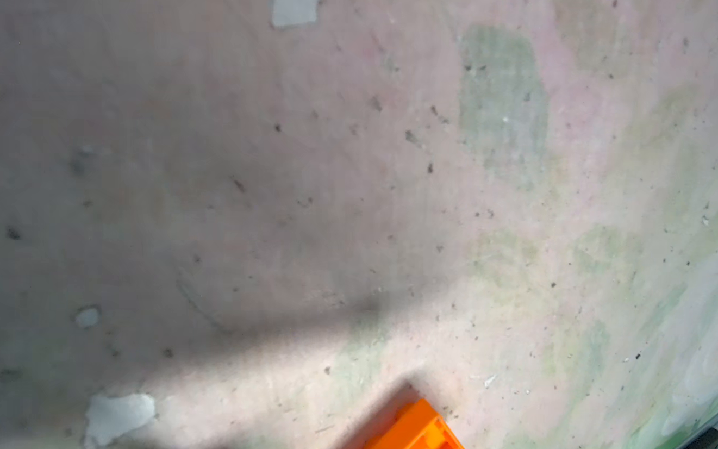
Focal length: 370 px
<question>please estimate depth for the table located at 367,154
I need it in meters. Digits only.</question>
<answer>0.095</answer>
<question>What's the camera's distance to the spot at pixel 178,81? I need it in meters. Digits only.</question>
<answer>0.074</answer>
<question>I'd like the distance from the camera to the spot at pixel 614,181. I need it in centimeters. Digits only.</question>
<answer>14.7</answer>
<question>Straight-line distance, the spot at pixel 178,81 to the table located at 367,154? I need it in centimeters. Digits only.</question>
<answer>4.3</answer>
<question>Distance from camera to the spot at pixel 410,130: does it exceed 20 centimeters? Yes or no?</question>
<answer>no</answer>
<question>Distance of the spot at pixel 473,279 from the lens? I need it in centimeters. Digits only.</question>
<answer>12.4</answer>
